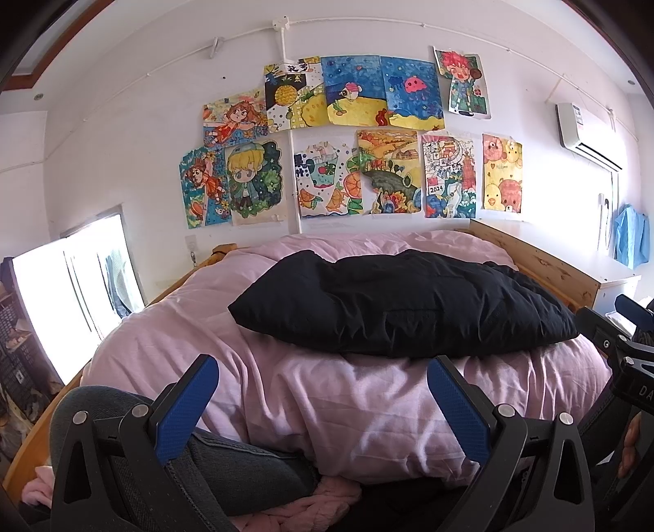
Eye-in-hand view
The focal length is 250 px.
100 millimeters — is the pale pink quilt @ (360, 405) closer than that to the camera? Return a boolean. False
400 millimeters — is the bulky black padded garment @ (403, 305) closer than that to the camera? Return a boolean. True
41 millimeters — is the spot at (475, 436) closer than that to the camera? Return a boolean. False
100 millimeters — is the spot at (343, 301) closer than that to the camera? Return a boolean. False
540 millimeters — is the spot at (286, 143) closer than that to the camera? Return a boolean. False
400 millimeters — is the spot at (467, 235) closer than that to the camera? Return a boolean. False
